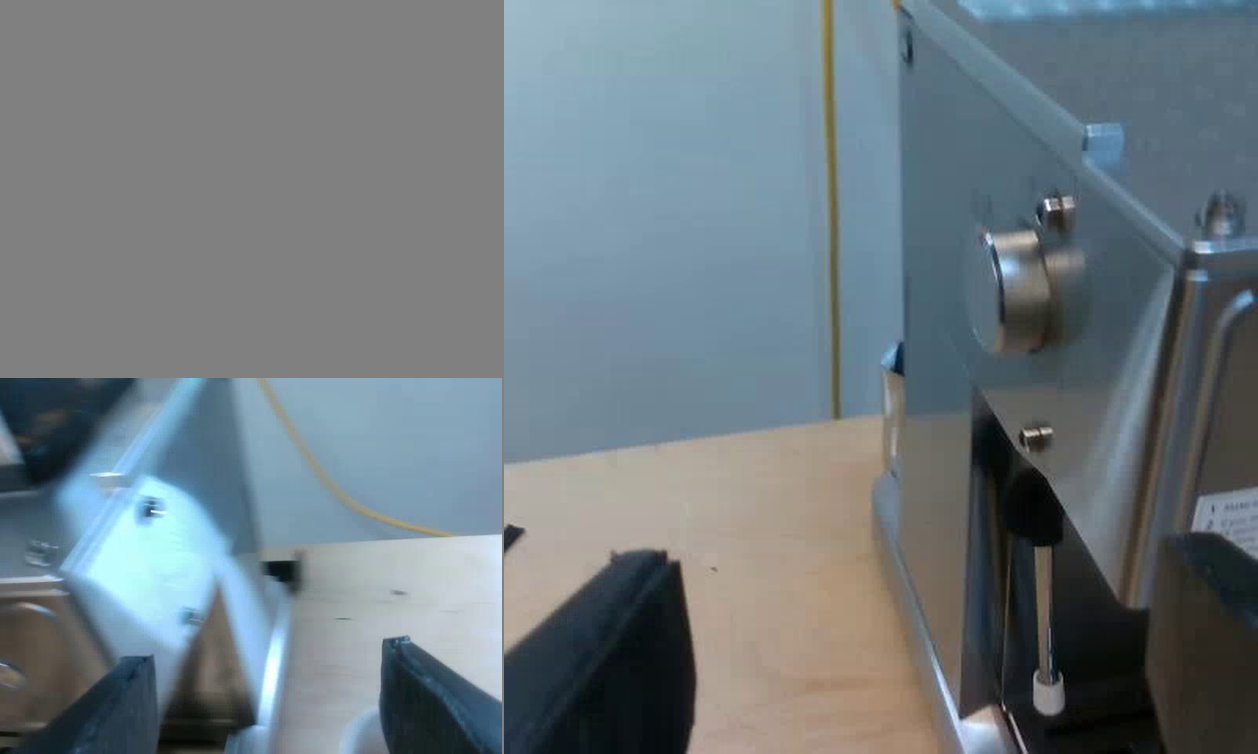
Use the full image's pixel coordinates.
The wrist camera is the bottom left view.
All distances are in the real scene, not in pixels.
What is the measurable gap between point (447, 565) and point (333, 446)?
0.895ft

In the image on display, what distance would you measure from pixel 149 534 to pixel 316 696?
29.1 cm

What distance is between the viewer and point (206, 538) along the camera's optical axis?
1.105 feet

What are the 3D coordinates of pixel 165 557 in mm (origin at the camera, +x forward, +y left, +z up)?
(280, 54, 10)

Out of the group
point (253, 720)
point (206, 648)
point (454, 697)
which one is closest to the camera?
point (454, 697)

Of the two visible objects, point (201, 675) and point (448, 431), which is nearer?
point (201, 675)

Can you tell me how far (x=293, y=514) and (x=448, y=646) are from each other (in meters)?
0.412

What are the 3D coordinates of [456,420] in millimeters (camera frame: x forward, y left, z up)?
(678, -279, 216)

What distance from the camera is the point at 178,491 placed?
29.9cm

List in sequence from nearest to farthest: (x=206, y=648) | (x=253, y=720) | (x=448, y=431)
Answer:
1. (x=206, y=648)
2. (x=253, y=720)
3. (x=448, y=431)

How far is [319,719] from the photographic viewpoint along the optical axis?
46.8cm

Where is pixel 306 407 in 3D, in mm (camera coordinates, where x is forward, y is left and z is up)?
(719, -72, 249)

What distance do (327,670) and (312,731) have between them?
0.072 m

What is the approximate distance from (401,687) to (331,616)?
1.525 ft

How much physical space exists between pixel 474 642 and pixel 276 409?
0.440 metres

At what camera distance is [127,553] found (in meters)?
0.246

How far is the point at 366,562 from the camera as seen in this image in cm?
62.2

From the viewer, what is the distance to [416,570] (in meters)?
0.594

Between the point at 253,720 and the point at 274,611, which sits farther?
the point at 274,611

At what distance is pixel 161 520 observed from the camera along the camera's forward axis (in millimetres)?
277

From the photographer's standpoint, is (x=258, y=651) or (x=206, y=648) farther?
(x=258, y=651)

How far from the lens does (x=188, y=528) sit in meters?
0.310

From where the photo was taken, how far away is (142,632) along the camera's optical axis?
0.258m
